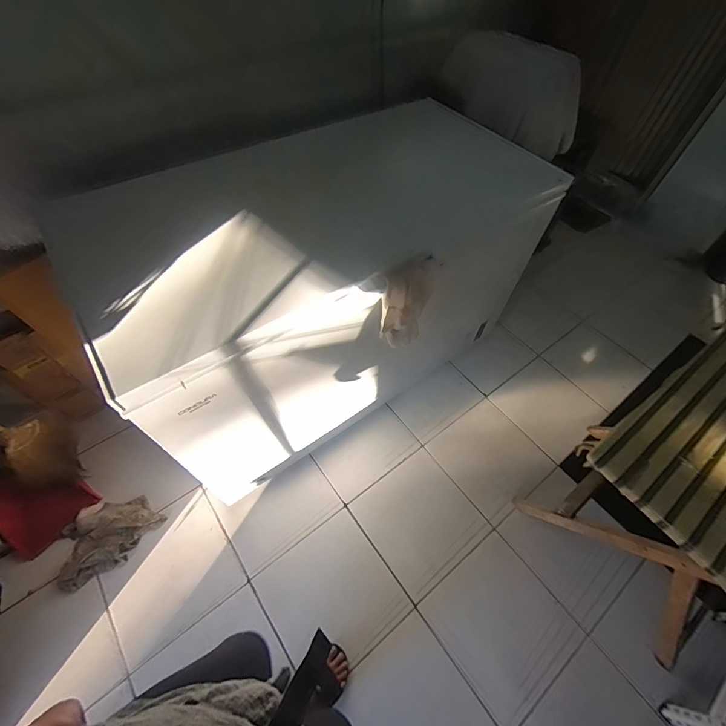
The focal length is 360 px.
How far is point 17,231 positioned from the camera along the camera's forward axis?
100.6 cm

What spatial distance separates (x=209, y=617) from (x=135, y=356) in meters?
0.948

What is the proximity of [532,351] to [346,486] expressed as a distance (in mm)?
1129

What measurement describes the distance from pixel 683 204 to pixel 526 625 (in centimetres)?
236.0

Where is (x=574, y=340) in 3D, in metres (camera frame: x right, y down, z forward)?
(1.096, -0.118, 1.863)

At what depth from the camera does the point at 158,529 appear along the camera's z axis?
1265mm

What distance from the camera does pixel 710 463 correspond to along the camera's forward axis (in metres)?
0.723

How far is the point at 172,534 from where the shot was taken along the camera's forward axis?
1.246m

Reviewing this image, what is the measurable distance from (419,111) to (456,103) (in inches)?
14.10

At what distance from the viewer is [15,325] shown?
114.1 cm

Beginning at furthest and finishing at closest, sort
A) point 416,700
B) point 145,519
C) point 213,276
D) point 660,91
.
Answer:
point 660,91 > point 145,519 > point 416,700 > point 213,276

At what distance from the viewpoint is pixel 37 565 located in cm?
119.4

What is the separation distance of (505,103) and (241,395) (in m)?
1.338

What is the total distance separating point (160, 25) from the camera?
35.15 inches

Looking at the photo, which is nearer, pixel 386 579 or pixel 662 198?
pixel 386 579

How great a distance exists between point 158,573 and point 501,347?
5.380 ft

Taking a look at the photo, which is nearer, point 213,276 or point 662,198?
point 213,276

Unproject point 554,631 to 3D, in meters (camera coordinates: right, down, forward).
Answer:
(0.616, 0.865, 1.155)

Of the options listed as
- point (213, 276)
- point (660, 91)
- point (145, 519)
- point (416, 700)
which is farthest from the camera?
point (660, 91)

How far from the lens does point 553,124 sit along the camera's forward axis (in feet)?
4.195

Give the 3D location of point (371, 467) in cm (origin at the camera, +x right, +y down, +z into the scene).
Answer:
(3.5, 41.1, 141.7)

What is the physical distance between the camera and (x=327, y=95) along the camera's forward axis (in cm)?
135.1

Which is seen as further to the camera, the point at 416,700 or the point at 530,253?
the point at 530,253
